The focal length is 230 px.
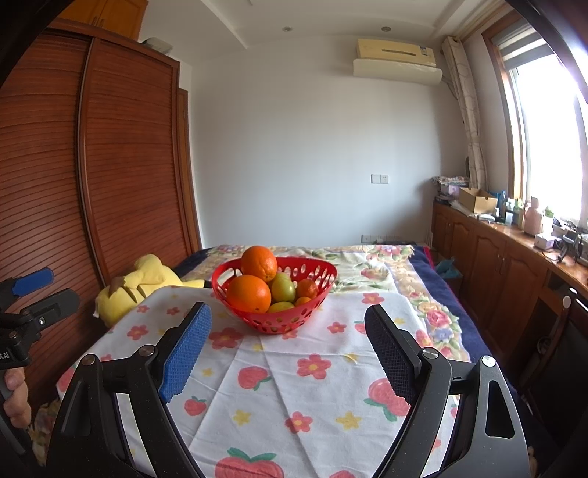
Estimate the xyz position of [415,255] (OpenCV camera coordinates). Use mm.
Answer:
(813, 78, 1279)

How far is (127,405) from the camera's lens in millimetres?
214

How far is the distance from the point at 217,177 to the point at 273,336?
220.6 cm

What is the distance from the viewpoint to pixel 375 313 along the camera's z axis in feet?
0.333

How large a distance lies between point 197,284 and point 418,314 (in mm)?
948

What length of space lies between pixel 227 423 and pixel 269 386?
90mm

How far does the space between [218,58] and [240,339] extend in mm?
2740

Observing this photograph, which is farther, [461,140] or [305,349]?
[461,140]

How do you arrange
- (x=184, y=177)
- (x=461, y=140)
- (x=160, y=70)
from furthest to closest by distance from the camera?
1. (x=461, y=140)
2. (x=184, y=177)
3. (x=160, y=70)

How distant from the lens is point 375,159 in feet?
6.328

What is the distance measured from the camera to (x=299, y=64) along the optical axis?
173.1 cm

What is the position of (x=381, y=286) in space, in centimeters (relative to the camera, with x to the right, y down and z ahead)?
(45.4, 21.2, 102.6)

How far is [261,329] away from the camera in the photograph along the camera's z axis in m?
0.392

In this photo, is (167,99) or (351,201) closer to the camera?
(167,99)

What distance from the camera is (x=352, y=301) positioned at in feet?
1.612

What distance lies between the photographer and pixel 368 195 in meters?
2.056

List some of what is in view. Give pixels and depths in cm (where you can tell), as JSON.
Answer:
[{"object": "air conditioner", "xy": [397, 62], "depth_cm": 130.1}, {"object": "red plastic basket", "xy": [273, 324], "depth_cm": 35.8}, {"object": "wooden cabinet", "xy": [495, 253]}, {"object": "white cloth", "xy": [315, 382], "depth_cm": 29.1}, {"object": "slatted wooden wardrobe", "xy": [110, 176], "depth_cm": 75.4}]

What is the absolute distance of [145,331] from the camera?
1.314ft
